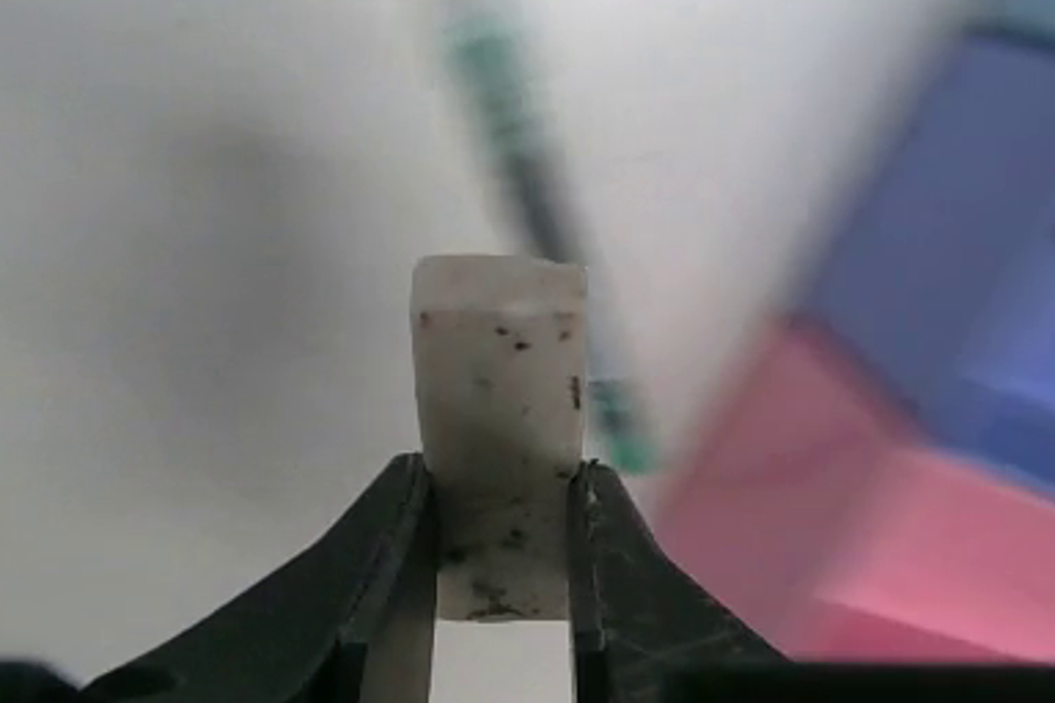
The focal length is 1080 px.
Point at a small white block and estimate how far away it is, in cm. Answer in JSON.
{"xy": [501, 355], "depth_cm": 12.4}
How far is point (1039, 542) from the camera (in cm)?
30.1
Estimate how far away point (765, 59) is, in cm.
22.9
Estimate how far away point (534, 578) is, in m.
0.14
